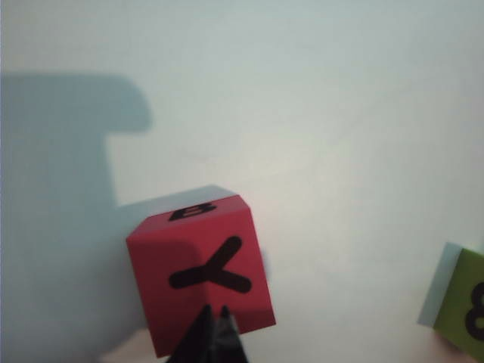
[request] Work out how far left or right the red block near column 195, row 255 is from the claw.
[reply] Left: 1.2 cm.
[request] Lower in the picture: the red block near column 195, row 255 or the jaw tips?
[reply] The jaw tips.
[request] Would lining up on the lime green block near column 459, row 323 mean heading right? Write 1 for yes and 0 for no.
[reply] 1
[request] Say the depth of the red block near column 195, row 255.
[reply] 13.6 cm.
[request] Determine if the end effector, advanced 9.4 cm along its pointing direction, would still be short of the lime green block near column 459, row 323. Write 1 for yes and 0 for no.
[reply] 0
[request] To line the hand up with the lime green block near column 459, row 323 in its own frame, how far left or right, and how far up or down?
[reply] Right: 12.5 cm; down: 8.0 cm.
